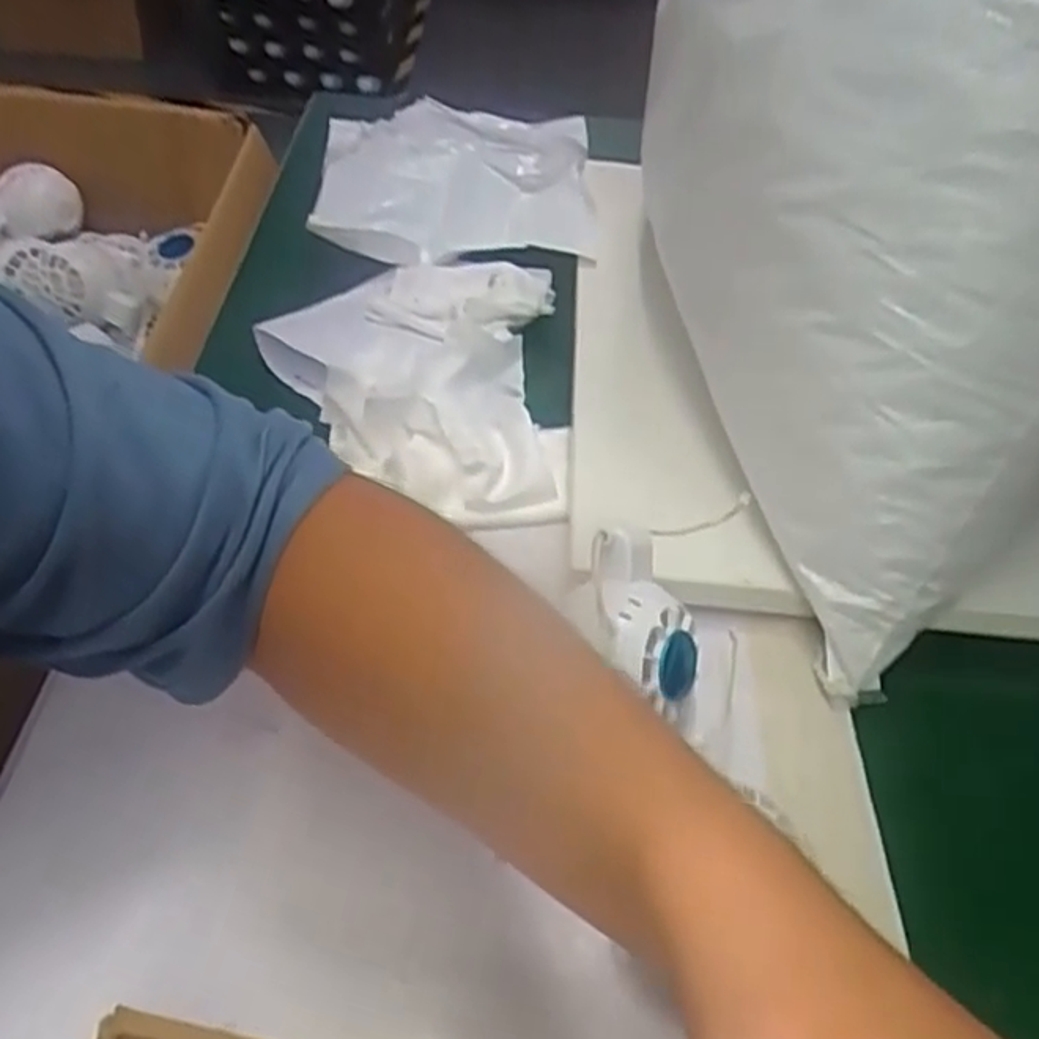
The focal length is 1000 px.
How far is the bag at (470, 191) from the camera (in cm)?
69.6
